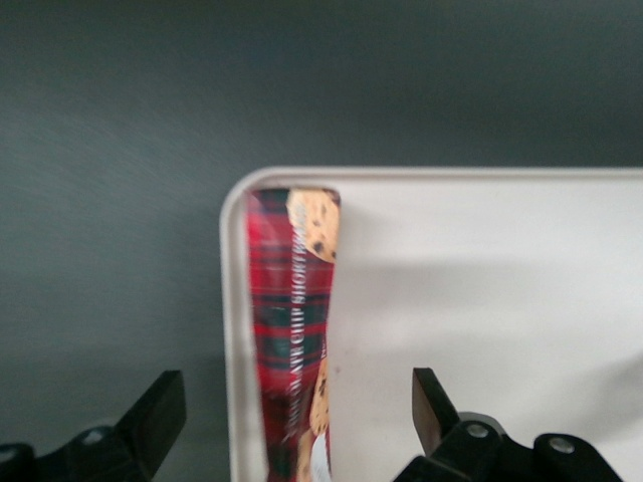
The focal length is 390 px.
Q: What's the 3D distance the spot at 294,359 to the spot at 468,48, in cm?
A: Approximately 22.4 centimeters
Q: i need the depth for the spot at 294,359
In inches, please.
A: Approximately 6.9 inches
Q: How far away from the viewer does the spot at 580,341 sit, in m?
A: Approximately 0.281 meters
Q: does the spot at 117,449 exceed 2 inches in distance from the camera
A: Yes
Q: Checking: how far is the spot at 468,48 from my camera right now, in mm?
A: Approximately 253 millimeters
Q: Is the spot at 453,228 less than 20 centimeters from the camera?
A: No
